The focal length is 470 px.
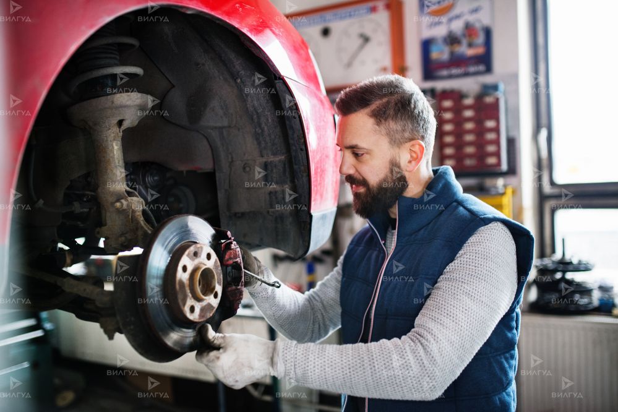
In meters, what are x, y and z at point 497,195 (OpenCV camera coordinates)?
(0.98, -0.06, 2.42)

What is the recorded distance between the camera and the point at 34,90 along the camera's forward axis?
526mm

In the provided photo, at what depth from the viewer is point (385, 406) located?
1.00 m

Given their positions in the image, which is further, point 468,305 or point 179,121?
point 179,121

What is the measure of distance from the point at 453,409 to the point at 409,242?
0.36m

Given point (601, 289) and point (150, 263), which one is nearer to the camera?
point (150, 263)

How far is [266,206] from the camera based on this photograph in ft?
3.70

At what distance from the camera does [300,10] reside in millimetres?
3164

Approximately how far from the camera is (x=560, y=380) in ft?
7.07

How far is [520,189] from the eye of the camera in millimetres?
2551

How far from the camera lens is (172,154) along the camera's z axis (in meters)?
1.13

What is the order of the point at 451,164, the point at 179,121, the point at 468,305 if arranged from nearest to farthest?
the point at 468,305
the point at 179,121
the point at 451,164

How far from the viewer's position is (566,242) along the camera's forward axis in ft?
9.00

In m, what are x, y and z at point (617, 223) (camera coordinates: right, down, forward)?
(1.70, 0.09, 2.57)

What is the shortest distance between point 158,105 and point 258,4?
32cm

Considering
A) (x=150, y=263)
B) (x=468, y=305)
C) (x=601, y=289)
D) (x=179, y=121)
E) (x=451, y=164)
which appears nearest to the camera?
(x=150, y=263)

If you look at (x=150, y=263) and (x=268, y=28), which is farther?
(x=268, y=28)

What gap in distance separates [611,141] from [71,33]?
9.18 feet

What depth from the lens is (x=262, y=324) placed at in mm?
2605

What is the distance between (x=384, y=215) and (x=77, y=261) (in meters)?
0.72

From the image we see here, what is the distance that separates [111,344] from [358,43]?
97.1 inches

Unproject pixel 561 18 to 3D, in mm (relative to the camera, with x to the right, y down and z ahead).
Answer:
(1425, -1056, 2635)

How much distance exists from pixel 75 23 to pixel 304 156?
560 mm
